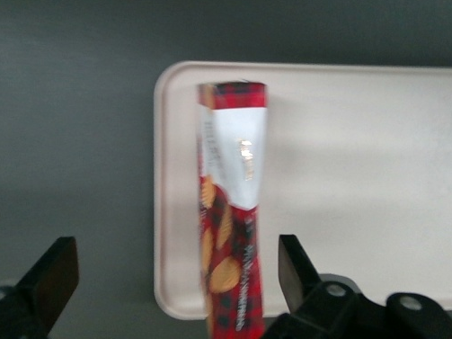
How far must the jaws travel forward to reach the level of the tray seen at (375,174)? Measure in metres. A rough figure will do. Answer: about 0.20 metres
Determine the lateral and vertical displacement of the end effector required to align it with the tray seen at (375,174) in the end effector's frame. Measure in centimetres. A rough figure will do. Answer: right: 20 centimetres / down: 3 centimetres
